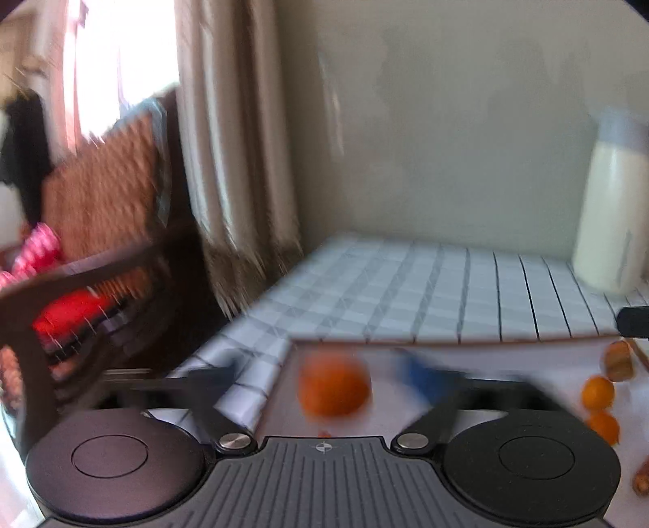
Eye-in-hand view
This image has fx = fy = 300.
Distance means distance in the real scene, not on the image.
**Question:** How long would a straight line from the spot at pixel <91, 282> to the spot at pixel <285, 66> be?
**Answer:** 541 millimeters

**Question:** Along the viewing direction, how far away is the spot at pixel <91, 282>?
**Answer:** 398 millimeters

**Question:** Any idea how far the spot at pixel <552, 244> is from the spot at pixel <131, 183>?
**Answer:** 900 millimeters

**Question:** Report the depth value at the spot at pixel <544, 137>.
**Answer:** 352 millimeters

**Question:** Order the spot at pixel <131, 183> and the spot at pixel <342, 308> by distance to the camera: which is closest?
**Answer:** the spot at pixel <342, 308>

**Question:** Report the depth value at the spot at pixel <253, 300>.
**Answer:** 580 millimeters

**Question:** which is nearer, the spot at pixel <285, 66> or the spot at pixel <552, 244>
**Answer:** the spot at pixel <552, 244>

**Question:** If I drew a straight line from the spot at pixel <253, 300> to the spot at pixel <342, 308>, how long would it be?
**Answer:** 268 millimeters

